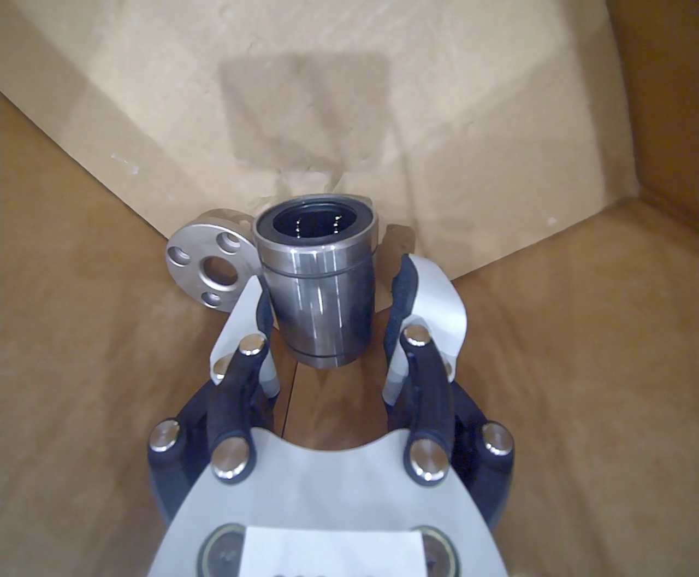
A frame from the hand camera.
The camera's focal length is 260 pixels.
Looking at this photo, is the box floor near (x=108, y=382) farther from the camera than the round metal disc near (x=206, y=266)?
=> No
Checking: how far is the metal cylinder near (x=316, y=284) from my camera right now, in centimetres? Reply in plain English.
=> The metal cylinder near (x=316, y=284) sits 9.5 centimetres from the camera.
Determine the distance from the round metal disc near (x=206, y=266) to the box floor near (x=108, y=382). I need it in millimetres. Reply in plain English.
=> The direct distance between the round metal disc near (x=206, y=266) and the box floor near (x=108, y=382) works out to 63 millimetres.
